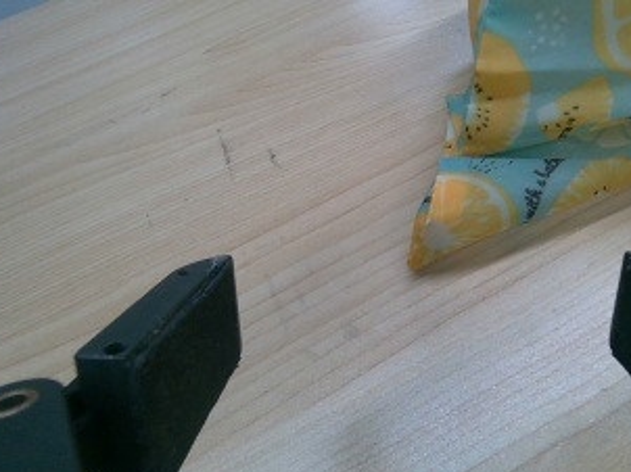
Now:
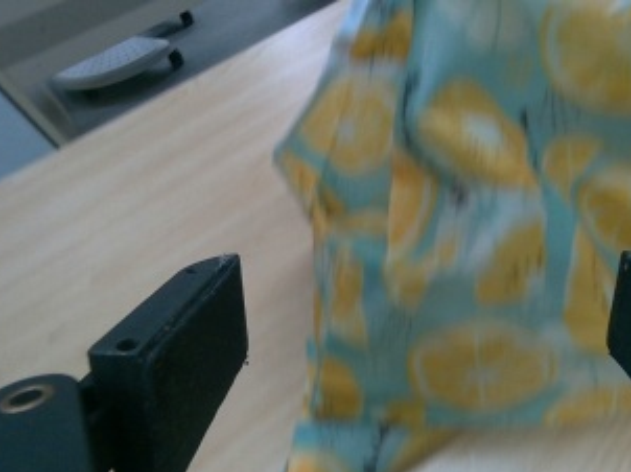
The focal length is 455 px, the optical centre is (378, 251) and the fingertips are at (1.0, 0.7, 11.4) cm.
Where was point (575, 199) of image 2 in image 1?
out of view
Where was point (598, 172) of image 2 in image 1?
out of view
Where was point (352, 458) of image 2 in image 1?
[513, 186]
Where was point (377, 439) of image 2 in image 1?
[544, 168]
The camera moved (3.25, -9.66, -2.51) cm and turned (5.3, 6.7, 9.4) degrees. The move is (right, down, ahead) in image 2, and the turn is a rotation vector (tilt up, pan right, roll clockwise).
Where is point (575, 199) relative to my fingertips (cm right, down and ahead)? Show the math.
Same point in image 1: out of view, so can't triangulate
Depth by eye ≈ 19.1 cm
Right of the camera = (x - centre x) · depth / focal length = (575 - 378) · 19.1 / 455 = 8.3 cm
Down from the camera = (y - centre y) · depth / focal length = (199 - 251) · 19.1 / 455 = -2.2 cm
Offset = (right, down, depth) - fingertips = (8.3, -2.2, 19.1) - (1.0, 0.7, 11.4) = (7.3, -2.9, 7.7) cm
Would closing now pinch that exact spot? no
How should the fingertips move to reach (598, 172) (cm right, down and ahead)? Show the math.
Same point in image 1: out of view, so can't triangulate
Depth by eye ≈ 18.9 cm
Right of the camera = (x - centre x) · depth / focal length = (598 - 378) · 18.9 / 455 = 9.1 cm
Down from the camera = (y - centre y) · depth / focal length = (172 - 251) · 18.9 / 455 = -3.3 cm
Offset = (right, down, depth) - fingertips = (9.1, -3.3, 18.9) - (1.0, 0.7, 11.4) = (8.1, -4.0, 7.5) cm
Would closing now pinch that exact spot? no
